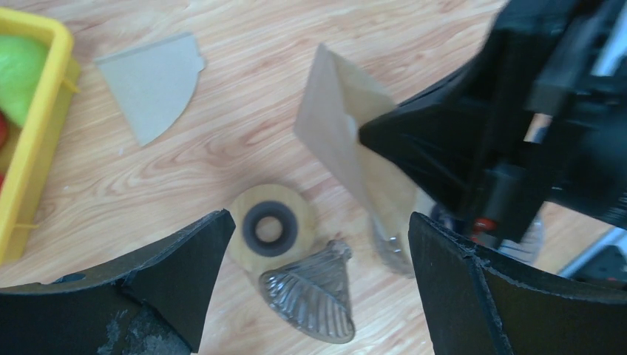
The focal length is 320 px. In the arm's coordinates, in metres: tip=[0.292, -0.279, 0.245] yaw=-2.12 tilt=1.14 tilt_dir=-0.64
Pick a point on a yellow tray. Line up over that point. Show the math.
Yellow tray: at (26, 153)
Going straight down, the gripper lands at: (278, 241)
Gap right in the picture: about -0.230 m
Gap up in the picture: about 0.068 m
Picture right, in the arm's axes = (cos(yaw), sin(yaw)) = (cos(-2.12), sin(-2.12)) = (-0.522, -0.853)
Picture up, in the arm's axes = (-sin(yaw), cos(yaw)) = (0.853, -0.522)
Move = gap right * picture right + gap up * picture up = -0.230 * (-0.522, -0.853) + 0.068 * (0.853, -0.522) = (0.178, 0.161) m
New position = tip + move = (0.292, -0.279) + (0.178, 0.161) = (0.470, -0.118) m
Distance to move = sqrt(0.178^2 + 0.161^2) = 0.240 m
Lined up before the move (within 0.02 m)? 0.240 >= 0.02, so no
